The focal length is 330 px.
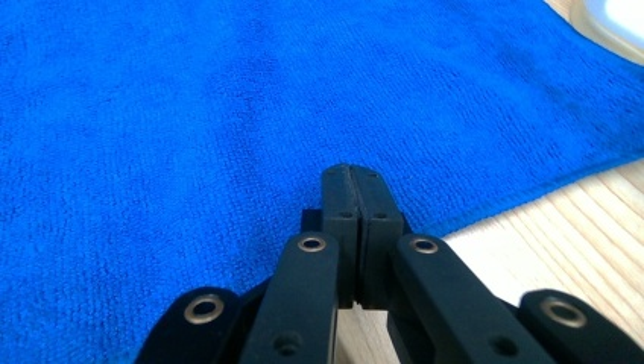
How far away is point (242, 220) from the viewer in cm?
9.8

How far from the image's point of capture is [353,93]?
0.459 feet

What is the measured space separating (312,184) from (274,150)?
20 millimetres

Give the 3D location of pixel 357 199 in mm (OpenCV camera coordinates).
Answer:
(9, 5, 84)

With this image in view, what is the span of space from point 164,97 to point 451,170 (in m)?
0.113

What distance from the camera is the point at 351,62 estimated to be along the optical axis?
15.2cm

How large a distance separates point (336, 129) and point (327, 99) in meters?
0.019

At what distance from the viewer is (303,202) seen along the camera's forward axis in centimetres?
10.3

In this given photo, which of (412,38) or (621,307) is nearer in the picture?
(621,307)

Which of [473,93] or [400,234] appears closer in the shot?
[400,234]

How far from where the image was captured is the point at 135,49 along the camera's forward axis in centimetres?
15.4

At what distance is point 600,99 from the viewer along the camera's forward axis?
0.144 meters

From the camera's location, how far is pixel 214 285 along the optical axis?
0.295ft

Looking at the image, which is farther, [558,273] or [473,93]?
[473,93]

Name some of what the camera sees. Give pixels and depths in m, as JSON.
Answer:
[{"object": "cloth", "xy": [189, 114], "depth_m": 0.126}]

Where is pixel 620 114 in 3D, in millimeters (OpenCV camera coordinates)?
(127, -29, 139)

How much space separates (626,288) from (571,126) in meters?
0.065

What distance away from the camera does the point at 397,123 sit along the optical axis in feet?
0.418
